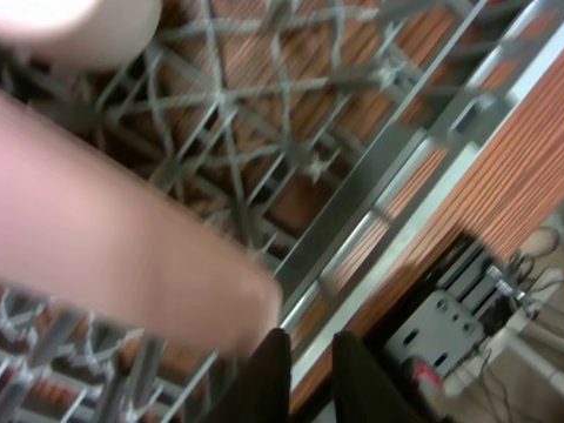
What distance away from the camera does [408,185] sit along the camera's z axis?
211 mm

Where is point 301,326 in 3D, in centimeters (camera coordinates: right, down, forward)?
(1.2, 6.8, 22.7)

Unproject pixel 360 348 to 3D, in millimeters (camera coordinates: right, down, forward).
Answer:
(16, 29, 79)

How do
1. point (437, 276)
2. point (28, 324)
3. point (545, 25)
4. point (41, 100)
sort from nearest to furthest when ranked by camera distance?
1. point (545, 25)
2. point (41, 100)
3. point (28, 324)
4. point (437, 276)

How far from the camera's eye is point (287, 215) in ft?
0.90

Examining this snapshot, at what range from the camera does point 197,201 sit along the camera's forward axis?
0.848 feet

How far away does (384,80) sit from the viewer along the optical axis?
0.594ft

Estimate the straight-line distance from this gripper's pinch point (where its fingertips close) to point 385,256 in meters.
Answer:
0.11

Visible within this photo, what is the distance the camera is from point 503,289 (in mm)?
315

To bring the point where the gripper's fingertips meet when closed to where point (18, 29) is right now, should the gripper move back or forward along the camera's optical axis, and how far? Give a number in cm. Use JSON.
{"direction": "forward", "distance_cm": 3.1}

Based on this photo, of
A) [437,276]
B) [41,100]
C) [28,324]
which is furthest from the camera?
[437,276]

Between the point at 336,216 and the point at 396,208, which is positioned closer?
the point at 396,208

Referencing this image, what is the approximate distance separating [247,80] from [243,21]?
1.35 inches

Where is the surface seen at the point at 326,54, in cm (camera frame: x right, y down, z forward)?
(2.9, -10.2, 24.4)

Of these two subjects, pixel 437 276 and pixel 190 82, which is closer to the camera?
pixel 190 82

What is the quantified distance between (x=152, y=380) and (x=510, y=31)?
12.92 inches

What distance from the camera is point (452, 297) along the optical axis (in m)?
0.31

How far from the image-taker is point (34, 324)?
0.890ft

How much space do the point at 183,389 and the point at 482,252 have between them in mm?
261

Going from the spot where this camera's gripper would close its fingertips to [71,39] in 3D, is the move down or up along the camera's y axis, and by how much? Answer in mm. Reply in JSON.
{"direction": "up", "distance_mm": 94}

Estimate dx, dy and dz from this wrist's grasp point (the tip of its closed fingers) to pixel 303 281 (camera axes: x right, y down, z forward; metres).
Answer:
(0.007, 0.009, 0.140)

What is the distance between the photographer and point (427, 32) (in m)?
0.25

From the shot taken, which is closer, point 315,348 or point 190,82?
point 315,348

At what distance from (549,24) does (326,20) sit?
0.406 feet

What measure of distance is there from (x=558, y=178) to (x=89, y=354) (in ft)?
1.31

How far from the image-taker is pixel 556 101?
0.29 m

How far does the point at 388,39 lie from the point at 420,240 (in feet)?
0.52
